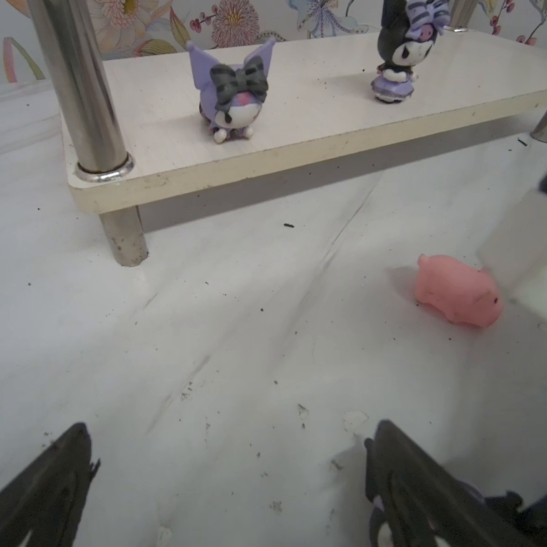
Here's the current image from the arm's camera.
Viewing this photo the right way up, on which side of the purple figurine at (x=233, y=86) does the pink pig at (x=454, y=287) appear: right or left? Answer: right
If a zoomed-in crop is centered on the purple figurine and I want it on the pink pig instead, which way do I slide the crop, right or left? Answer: right
